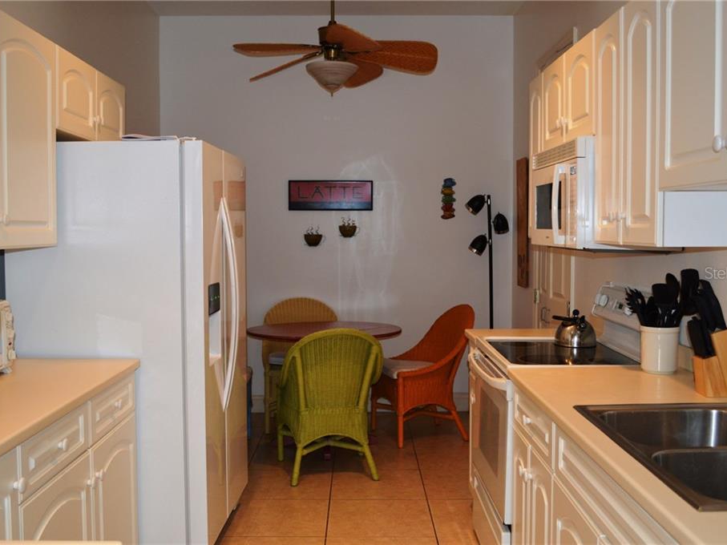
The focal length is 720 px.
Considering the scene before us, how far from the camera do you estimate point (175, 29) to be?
5.50 meters

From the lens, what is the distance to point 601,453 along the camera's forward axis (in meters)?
1.62

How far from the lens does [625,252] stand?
2.97m

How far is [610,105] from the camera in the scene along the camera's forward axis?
239cm

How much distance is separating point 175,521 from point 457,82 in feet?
12.7

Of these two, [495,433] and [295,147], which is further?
[295,147]

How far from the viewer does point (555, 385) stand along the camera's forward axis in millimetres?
2346

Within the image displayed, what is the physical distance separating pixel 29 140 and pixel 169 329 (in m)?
0.85

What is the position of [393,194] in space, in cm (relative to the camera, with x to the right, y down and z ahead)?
(23, -60, 553)

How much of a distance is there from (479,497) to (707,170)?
1948 mm

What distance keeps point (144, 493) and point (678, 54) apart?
244 centimetres

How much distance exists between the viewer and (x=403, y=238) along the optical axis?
18.2 feet

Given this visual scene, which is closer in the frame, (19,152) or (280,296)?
(19,152)

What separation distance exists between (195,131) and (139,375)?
3.08 metres

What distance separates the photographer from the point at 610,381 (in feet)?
7.85

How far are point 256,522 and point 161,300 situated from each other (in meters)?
1.33

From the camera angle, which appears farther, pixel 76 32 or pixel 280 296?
pixel 280 296

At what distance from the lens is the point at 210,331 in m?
2.99

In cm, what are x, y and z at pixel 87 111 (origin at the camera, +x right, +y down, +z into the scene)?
(-116, -68, 302)

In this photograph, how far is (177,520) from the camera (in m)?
2.87

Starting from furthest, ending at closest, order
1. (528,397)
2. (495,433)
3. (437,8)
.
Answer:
(437,8) > (495,433) > (528,397)

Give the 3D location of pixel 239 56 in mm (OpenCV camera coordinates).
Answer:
(-958, -1666, 5530)

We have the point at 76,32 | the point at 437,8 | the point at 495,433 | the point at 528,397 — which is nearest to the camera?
the point at 528,397
